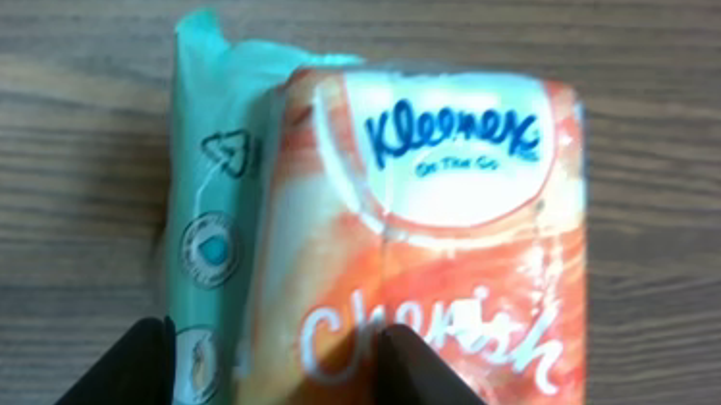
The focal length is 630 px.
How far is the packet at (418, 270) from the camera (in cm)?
10.0
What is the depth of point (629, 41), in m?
0.261
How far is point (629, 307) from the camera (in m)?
0.254
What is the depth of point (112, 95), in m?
0.209
